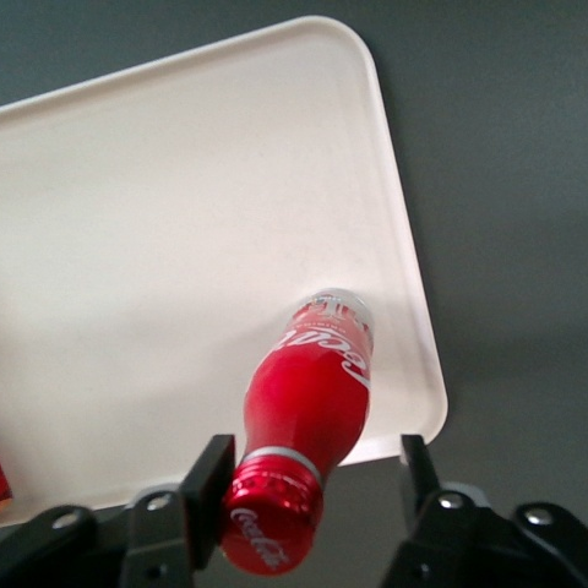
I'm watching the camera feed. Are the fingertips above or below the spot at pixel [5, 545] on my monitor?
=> above
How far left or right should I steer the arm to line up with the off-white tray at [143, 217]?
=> 11.0 centimetres to the left
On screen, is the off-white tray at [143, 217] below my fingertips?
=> no
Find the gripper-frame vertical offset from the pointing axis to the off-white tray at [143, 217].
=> 8.3 centimetres up
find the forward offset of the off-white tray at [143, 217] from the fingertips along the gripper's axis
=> ~14.1 centimetres
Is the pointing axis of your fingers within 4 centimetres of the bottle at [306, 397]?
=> yes
